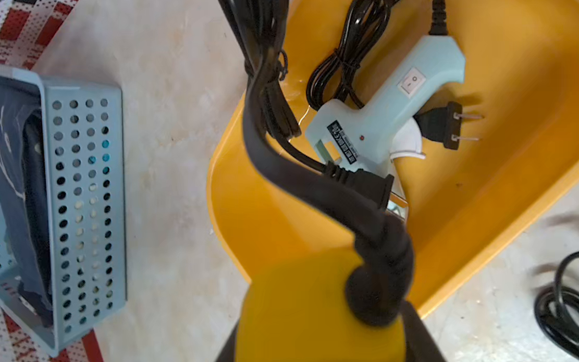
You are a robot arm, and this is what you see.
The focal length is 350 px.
Tell me whether point 76,294 is closer to the camera than point 312,18. Format: JSON
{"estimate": false}
Is it point 465,266 or point 322,360 that's farther from the camera? Format: JSON
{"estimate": "point 465,266"}
Depth of point 453,278 from the viewer (cm)? Roughly is fine. Format: JSON
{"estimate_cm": 17}
the camera and point 197,357 more than 20 centimetres apart? Format: JSON
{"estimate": true}
What's the z-distance of point 352,128 from the camera (cm)? Roughly is fine. Format: JSON
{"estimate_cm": 22}
How far is point 322,360 away from point 76,294 (cm)? Roughly is fine. Format: JSON
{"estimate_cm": 46}
how far between point 453,278 and point 312,18
Use cm. Roughly is fine. Format: JSON
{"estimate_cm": 16}
